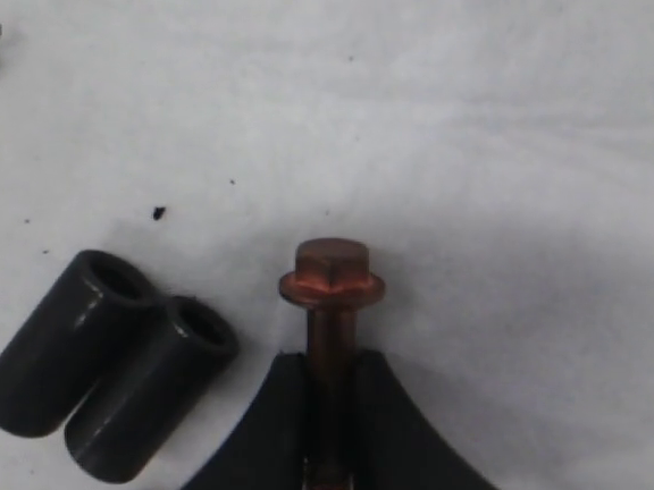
**Question:** Guess how far the spot at pixel (x=332, y=289) is from the lens. [mm] A rough figure will do. Digits only.
**Answer:** 97

**Question:** Guess how far the copper bolt @ (x=330, y=277) is from the lens. [mm] A rough figure will do. Digits only.
**Answer:** 96

**Question:** Guess how far the spot at pixel (x=34, y=165) is from the lens. [mm] A rough figure will do. Digits only.
**Answer:** 113

**Question:** Guess how far the spot at pixel (x=47, y=77) is from the lens. [mm] A rough figure will do. Digits only.
**Answer:** 109

**Question:** Guess how far the spot at pixel (x=246, y=273) is from the lens. [mm] A rough figure will do. Digits only.
**Answer:** 120

**Question:** Guess how far the spot at pixel (x=420, y=42) is from the lens. [mm] A rough figure will do. Digits only.
**Answer:** 111

